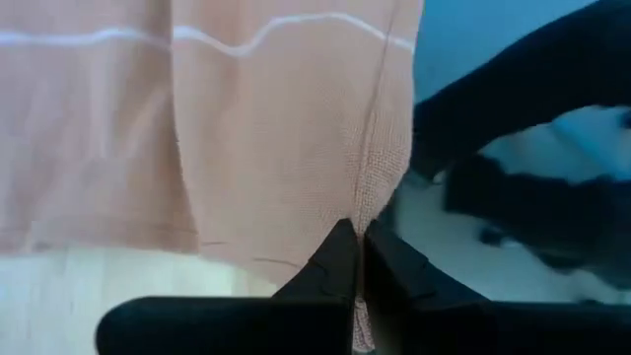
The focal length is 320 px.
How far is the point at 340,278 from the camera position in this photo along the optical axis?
6.5 cm

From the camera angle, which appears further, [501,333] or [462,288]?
[462,288]

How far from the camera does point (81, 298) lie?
0.214 metres

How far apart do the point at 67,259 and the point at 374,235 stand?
228mm

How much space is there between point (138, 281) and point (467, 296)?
0.225 metres

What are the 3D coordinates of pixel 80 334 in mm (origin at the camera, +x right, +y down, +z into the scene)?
(-159, 103, 211)

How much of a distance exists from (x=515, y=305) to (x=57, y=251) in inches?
10.66

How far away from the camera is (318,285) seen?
0.206 feet

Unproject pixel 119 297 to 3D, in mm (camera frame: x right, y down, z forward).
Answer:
(-136, 79, 216)

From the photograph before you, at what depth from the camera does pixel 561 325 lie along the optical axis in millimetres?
34

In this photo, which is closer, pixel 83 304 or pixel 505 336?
pixel 505 336

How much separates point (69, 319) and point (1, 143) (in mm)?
126

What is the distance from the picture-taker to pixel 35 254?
0.213 meters

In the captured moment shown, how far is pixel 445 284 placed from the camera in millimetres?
63

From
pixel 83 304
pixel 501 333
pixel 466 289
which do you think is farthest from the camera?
pixel 83 304

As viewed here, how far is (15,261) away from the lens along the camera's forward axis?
0.693ft

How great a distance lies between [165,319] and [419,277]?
0.159ft

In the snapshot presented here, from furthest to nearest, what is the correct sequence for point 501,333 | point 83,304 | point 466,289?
1. point 83,304
2. point 466,289
3. point 501,333

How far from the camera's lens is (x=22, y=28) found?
0.222 metres

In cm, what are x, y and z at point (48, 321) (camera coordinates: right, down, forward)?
(-17.9, 9.4, 21.0)

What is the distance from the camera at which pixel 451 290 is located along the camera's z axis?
0.061 meters

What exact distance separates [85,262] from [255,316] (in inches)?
9.47

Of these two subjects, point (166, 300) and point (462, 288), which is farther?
point (462, 288)
